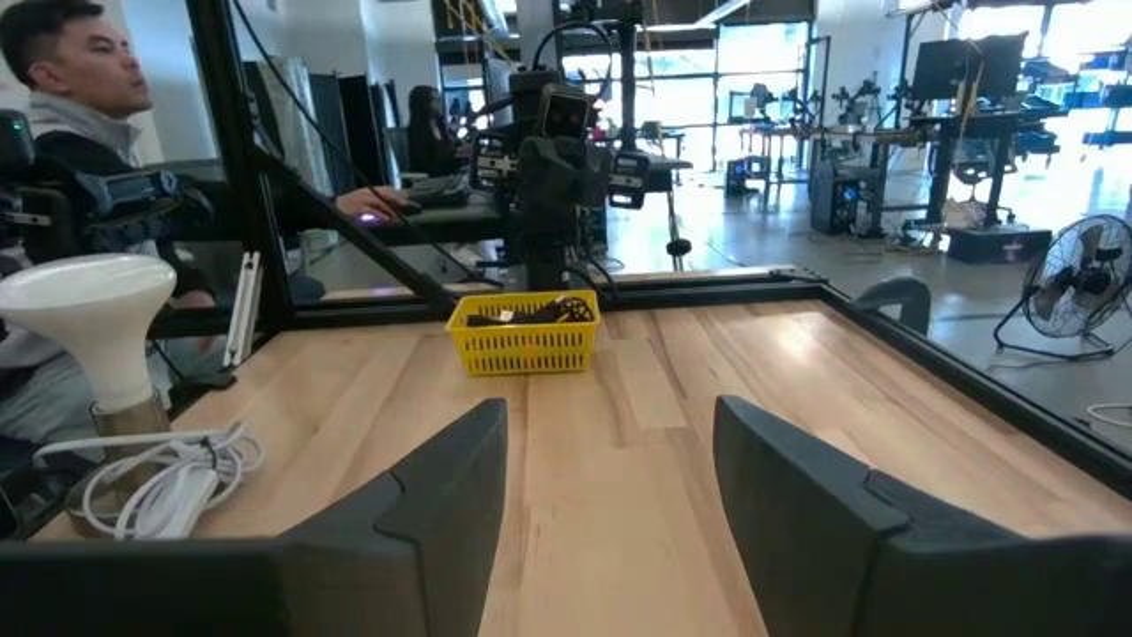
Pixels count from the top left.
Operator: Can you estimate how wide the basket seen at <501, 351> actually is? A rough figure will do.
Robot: ~0.14 m
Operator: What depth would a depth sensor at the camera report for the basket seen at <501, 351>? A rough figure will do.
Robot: ~0.58 m
